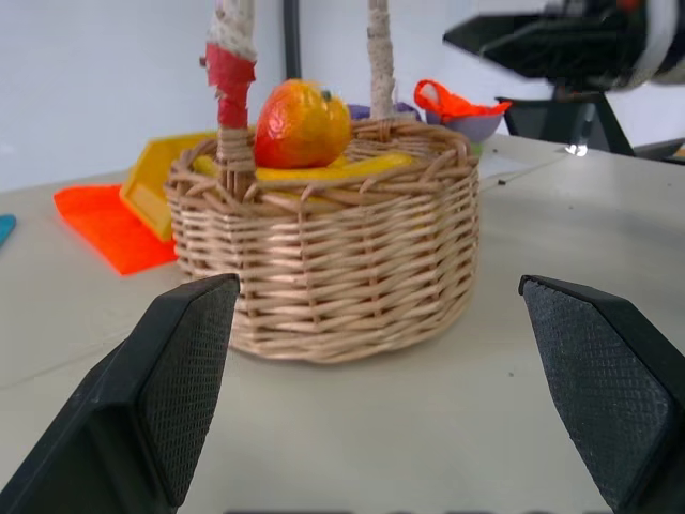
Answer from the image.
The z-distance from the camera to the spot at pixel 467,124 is 67.6 cm.
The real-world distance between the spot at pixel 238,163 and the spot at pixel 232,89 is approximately 3.1 cm.
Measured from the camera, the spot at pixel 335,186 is 19.4 cm away.
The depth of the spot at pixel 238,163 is 19.2 cm.
